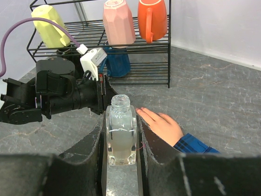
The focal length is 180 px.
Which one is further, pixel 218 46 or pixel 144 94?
pixel 218 46

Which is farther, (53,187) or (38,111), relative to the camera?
(38,111)

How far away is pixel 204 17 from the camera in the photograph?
23.18 inches

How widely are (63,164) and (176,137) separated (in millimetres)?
425

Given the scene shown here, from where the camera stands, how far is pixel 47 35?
52.1 centimetres

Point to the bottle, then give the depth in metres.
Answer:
(120, 138), 0.123 metres

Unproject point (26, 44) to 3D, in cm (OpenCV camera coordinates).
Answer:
(-45.0, -23.1, 76.8)

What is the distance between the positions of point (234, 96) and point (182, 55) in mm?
234

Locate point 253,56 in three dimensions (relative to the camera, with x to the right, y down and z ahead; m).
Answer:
(0.391, -0.133, 0.583)

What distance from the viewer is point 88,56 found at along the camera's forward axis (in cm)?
39.8

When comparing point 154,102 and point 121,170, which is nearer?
point 121,170

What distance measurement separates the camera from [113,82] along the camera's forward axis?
2.072 ft

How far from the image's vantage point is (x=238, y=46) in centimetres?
59.1

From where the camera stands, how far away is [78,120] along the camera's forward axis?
21.84 inches

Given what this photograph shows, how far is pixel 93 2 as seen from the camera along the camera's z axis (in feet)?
2.737

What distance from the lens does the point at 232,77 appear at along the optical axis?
57.2 centimetres

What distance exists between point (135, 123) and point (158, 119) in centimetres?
36.4

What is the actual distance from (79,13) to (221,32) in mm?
680
